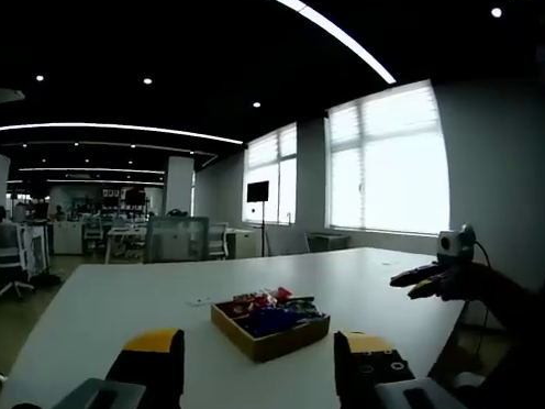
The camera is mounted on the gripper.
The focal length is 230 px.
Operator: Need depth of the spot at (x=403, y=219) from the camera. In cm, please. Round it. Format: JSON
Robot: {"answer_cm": 230}
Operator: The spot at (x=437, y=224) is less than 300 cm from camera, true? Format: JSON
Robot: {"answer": true}
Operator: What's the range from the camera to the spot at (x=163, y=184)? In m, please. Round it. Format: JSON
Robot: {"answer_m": 5.53}
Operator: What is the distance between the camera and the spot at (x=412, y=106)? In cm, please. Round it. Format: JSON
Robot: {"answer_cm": 220}
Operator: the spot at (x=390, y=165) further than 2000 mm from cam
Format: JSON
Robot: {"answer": true}
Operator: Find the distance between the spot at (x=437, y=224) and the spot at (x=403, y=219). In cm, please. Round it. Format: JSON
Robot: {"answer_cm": 43}
